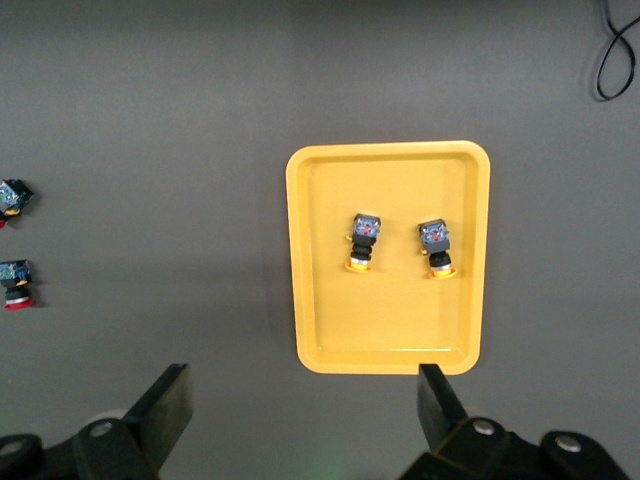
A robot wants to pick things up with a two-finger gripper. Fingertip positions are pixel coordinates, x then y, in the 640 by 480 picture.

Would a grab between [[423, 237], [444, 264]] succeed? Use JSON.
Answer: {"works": false, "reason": "too_narrow"}

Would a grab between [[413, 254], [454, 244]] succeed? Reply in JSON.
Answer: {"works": true}

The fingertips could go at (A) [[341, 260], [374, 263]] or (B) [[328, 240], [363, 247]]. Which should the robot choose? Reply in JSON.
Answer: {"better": "A", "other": "finger_hits_object"}

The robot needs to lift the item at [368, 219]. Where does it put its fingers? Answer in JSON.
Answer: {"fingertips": [[345, 237], [381, 244]]}

